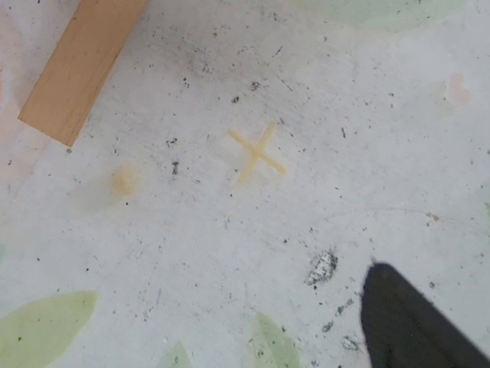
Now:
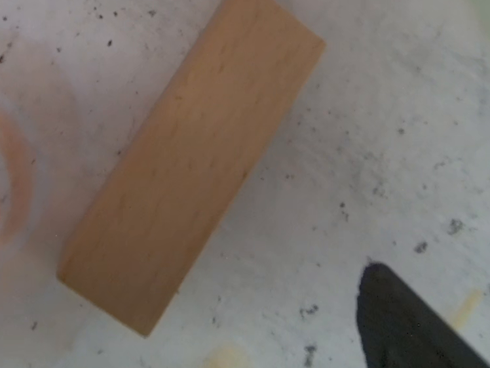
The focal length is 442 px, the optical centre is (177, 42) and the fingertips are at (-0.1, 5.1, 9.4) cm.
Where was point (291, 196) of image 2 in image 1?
[153, 76]
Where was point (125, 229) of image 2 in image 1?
[52, 89]
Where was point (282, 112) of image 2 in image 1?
[135, 20]
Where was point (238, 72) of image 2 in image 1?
[106, 2]
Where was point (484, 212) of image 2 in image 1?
[271, 76]
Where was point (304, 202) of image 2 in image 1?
[162, 79]
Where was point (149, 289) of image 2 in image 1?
[69, 119]
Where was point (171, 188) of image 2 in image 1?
[76, 66]
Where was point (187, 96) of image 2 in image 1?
[79, 17]
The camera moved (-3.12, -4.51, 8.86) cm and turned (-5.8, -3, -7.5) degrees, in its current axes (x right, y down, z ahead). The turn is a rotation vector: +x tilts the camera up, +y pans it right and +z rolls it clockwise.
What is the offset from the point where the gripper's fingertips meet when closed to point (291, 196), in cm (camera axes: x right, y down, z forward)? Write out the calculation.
In image 1: (153, 76)
Lens distortion: small
Corrected for the turn = (153, 76) rotated by (5.8, 3, 7.5) degrees = (175, 29)
Parallax in y = 29 - 196 = -167 px
Pixels from centre = 29 - 42 = -13 px
Depth = (focal length · move down - pixels from centre · move ahead) / parallax = (442 · (-4.51) - (-13) · 8.86) / (-167) = (-1993.42 - (-115.18)) / (-167) = -1878.24 / (-167) = 11.2 cm
Right of the camera ≈ 2.9 cm
Down from the camera ≈ 3.7 cm
Offset = (right, down, depth) - fingertips = (2.9, 3.7, 11.2) - (-0.1, 5.1, 9.4) = (3.0, -1.4, 1.8) cm
Between the fingers? no
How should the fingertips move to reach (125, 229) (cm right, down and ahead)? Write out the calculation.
In image 1: (52, 89)
Lens distortion: small
Corrected for the turn = (52, 89) rotated by (5.8, 3, 7.5) degrees = (75, 29)
Parallax in y = 29 - 229 = -200 px
Pixels from centre = 29 - 42 = -13 px
Depth = (focal length · move down - pixels from centre · move ahead) / parallax = (442 · (-4.51) - (-13) · 8.86) / (-200) = (-1993.42 - (-115.18)) / (-200) = -1878.24 / (-200) = 9.4 cm
Right of the camera ≈ -1.1 cm
Down from the camera ≈ 3.7 cm
Offset = (right, down, depth) - fingertips = (-1.1, 3.7, 9.4) - (-0.1, 5.1, 9.4) = (-1.0, -1.4, 0.0) cm
Between the fingers? maybe
